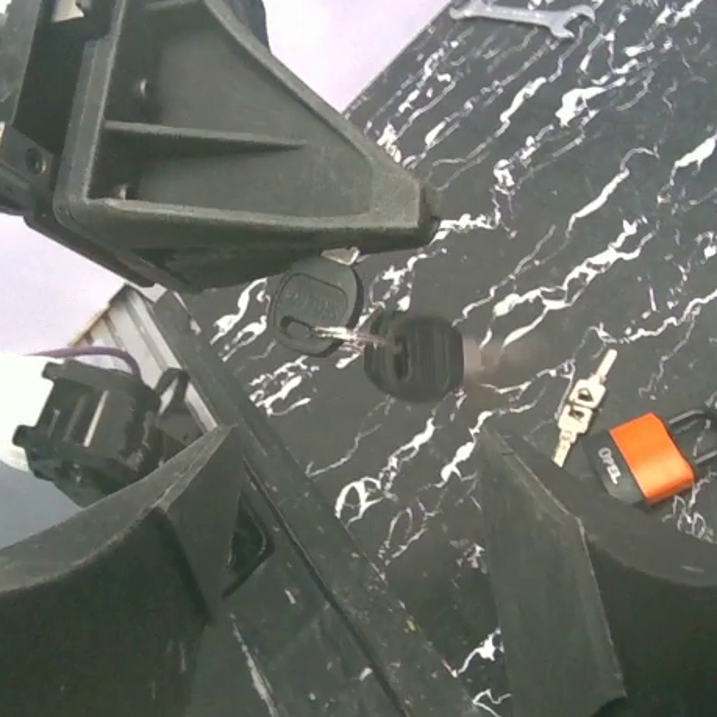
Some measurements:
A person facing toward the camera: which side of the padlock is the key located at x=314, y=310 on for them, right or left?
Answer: Right
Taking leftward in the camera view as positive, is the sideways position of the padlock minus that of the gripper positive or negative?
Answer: Negative
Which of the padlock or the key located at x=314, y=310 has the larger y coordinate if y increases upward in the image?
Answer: The key
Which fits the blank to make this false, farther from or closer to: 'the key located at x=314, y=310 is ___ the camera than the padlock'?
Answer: Farther from
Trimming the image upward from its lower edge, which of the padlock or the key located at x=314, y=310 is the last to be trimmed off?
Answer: The key
